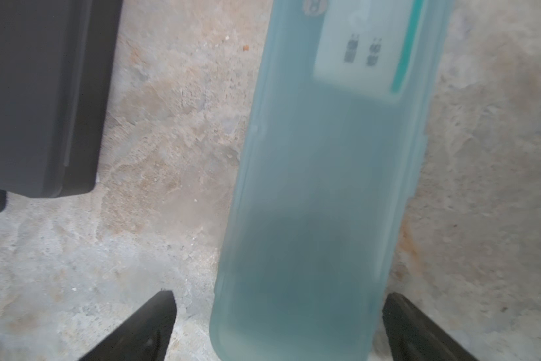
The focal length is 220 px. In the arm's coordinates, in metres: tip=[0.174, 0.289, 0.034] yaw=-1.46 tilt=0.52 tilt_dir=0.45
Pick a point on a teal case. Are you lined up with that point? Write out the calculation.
Teal case: pixel (337, 140)
Where the gripper would land: (298, 274)
Gap right in the image: about 0.020 m
Gap up in the image: about 0.067 m
Image right, in the arm's axes = (cos(yaw), sin(yaw)) = (cos(-1.46), sin(-1.46)) = (0.111, -0.994)
Image up, in the arm's axes = (-sin(yaw), cos(yaw)) = (0.994, 0.111)
Move = gap right * image right + gap up * image up = 0.020 * (0.111, -0.994) + 0.067 * (0.994, 0.111) = (0.069, -0.012) m
Target = tip + move = (0.174, 0.289) + (0.069, -0.012) = (0.243, 0.277) m
Distance to move = sqrt(0.069^2 + (-0.012)^2) = 0.070 m
Lined up (within 0.02 m)? 0.070 >= 0.02, so no
